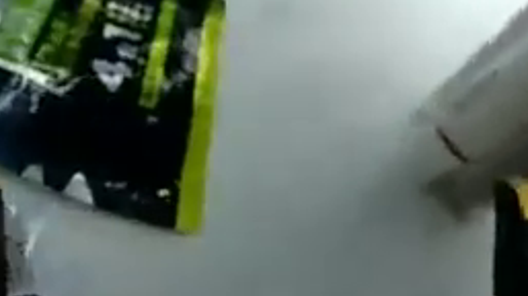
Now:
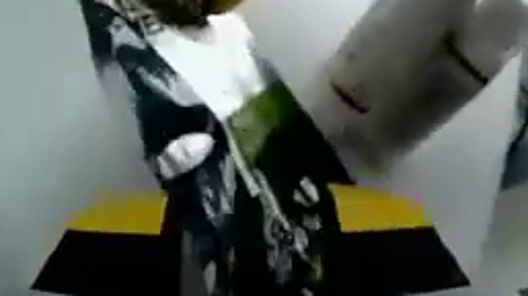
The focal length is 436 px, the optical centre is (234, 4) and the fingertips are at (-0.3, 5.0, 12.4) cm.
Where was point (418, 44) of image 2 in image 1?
out of view
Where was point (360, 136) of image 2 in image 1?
[453, 185]
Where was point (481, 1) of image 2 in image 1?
out of view
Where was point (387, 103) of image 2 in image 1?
[487, 157]
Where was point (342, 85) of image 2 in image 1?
[448, 133]
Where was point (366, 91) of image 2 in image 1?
[471, 142]
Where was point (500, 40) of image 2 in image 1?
out of view
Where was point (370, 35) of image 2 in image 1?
[485, 86]
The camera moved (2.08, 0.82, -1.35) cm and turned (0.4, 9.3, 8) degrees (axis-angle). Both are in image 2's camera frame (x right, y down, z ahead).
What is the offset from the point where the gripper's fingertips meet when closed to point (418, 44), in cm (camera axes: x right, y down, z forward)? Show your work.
Same point in image 1: out of view, so can't triangulate
Depth ≈ 16.7 cm
Right of the camera ≈ 7.5 cm
Down from the camera ≈ 1.6 cm
From the fingertips = (right, down, depth) - fingertips = (7.5, 1.6, 16.7) - (-0.3, 5.0, 12.4) = (7.8, -3.4, 4.3) cm
Would closing now pinch that exact spot? no
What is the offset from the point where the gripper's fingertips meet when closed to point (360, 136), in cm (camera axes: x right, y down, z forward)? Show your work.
Same point in image 1: (453, 185)
Lens distortion: too large to triangulate
Depth ≈ 20.6 cm
Right of the camera ≈ 6.3 cm
Down from the camera ≈ 6.6 cm
From the fingertips = (right, down, depth) - fingertips = (6.3, 6.6, 20.6) - (-0.3, 5.0, 12.4) = (6.6, 1.6, 8.2) cm
Would closing now pinch that exact spot? no
